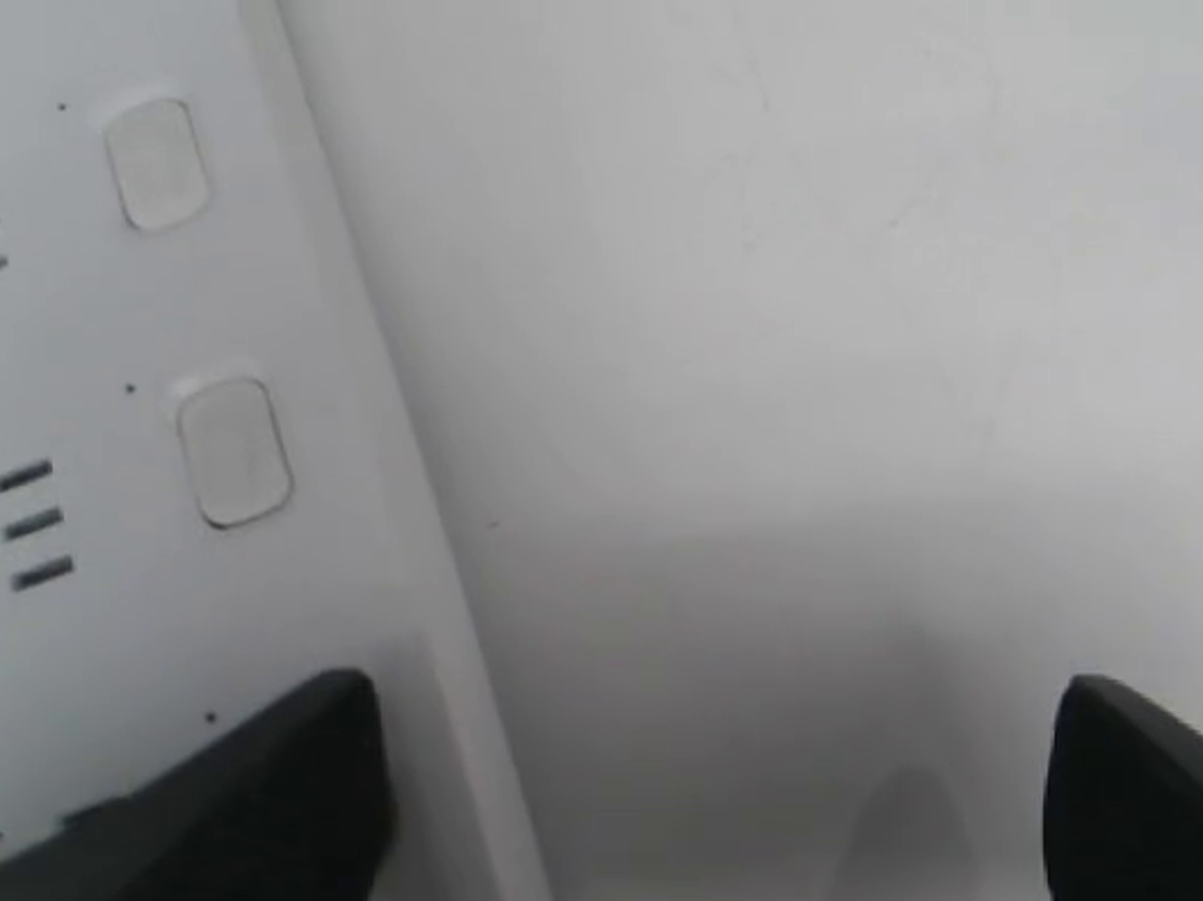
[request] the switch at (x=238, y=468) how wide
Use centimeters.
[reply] 1.1 cm
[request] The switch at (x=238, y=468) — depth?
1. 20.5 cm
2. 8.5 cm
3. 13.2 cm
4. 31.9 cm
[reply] 3. 13.2 cm
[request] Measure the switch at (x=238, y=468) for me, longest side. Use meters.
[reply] 0.017 m
